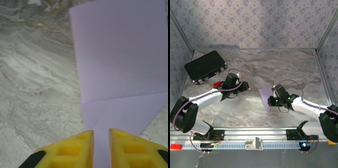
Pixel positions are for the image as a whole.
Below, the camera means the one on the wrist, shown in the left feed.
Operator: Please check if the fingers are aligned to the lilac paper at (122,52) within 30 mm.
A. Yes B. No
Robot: B
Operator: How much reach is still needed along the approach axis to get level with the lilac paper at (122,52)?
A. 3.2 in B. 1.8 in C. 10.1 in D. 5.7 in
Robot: A
